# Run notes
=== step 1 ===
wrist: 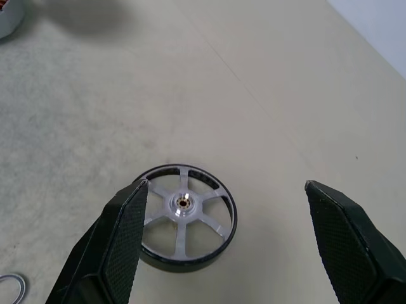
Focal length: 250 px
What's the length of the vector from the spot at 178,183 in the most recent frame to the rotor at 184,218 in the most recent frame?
3.6 cm.
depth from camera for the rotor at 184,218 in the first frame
15.1 cm.
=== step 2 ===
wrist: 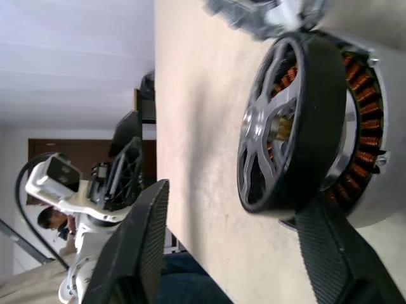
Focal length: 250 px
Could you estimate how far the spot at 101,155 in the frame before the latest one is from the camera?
18.1 cm.
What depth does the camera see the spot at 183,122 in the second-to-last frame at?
22.6 cm.
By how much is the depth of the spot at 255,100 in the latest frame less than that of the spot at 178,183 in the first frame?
6.1 cm.
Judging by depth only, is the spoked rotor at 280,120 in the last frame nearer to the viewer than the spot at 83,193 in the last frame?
Yep.
